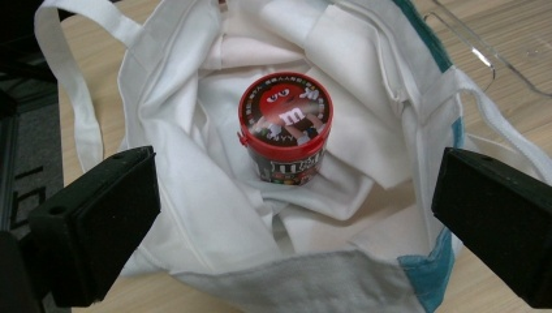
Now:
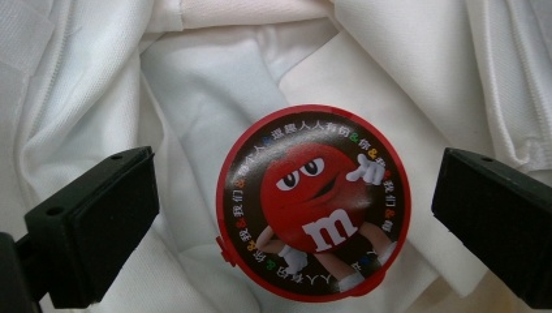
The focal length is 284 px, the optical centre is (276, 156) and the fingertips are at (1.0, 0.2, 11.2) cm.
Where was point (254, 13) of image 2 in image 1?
[261, 58]
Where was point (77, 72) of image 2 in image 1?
[168, 78]
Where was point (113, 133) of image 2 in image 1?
[182, 108]
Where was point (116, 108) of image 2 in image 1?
[184, 97]
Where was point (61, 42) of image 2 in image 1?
[164, 63]
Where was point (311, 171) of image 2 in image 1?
[282, 94]
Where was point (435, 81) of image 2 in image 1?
[358, 75]
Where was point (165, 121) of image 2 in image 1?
[208, 116]
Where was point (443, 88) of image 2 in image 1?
[363, 80]
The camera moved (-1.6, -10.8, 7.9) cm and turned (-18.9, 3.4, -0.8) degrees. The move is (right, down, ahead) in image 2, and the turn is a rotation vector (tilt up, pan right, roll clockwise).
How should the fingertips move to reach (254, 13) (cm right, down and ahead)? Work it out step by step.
Match in image 1: (261, 58)
Lens distortion: small
With the camera's turn undone = (261, 58) rotated by (18.9, -3.4, 0.8) degrees = (242, -67)
Parallax in y = -67 - 13 = -80 px
Pixels from centre = -67 - 156 = -223 px
Depth = (focal length * move down - pixels from centre * move ahead) / parallax = (284 * (-10.8) - (-223) * 7.9) / (-80) = (-3067.2 - (-1761.7)) / (-80) = -1305.5 / (-80) = 16.3 cm
Right of the camera = (x - centre x) * depth / focal length = (254 - 276) * 16.3 / 284 = -1.3 cm
Down from the camera = (y - centre y) * depth / focal length = (13 - 156) * 16.3 / 284 = -8.2 cm
From the fingertips = (right, down, depth) - fingertips = (-1.3, -8.2, 16.3) - (1.0, 0.2, 11.2) = (-2.3, -8.4, 5.1) cm
Between the fingers? no
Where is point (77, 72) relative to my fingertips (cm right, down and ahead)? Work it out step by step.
Match in image 1: (168, 78)
Lens distortion: small
With the camera's turn undone = (168, 78) rotated by (18.9, -3.4, 0.8) degrees = (130, -44)
Parallax in y = -44 - 72 = -116 px
Pixels from centre = -44 - 156 = -200 px
Depth = (focal length * move down - pixels from centre * move ahead) / parallax = (284 * (-10.8) - (-200) * 7.9) / (-116) = (-3067.2 - (-1580)) / (-116) = -1487.2 / (-116) = 12.8 cm
Right of the camera = (x - centre x) * depth / focal length = (77 - 276) * 12.8 / 284 = -9.0 cm
Down from the camera = (y - centre y) * depth / focal length = (72 - 156) * 12.8 / 284 = -3.8 cm
From the fingertips = (right, down, depth) - fingertips = (-9.0, -3.8, 12.8) - (1.0, 0.2, 11.2) = (-10.0, -4.0, 1.6) cm
Between the fingers? no
